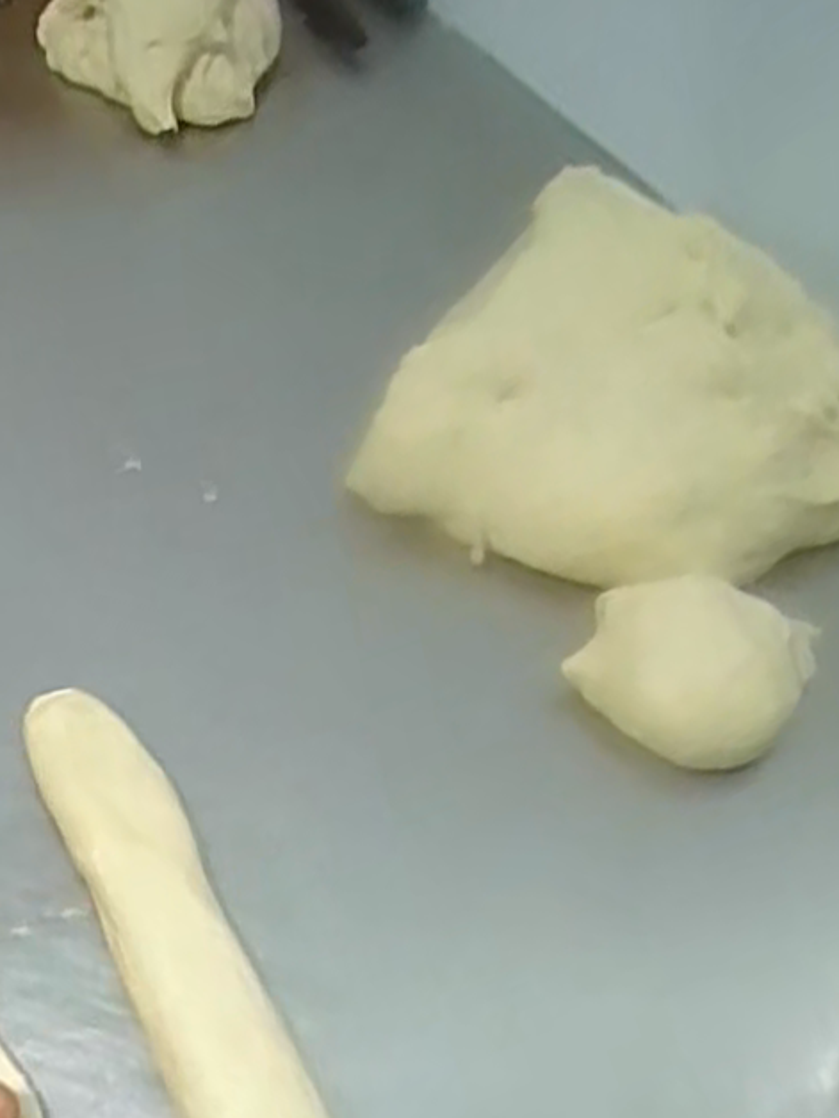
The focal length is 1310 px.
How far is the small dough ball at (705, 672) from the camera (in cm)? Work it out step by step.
Edges: (596, 598), (798, 703)
True span ≈ 7.8 cm
Apparent span = √((798 − 596)² + (703 − 598)²) = 228 px
Distance from the camera = focal length × true span / apparent span = 1310 × 7.8 / 228 = 44.8 cm
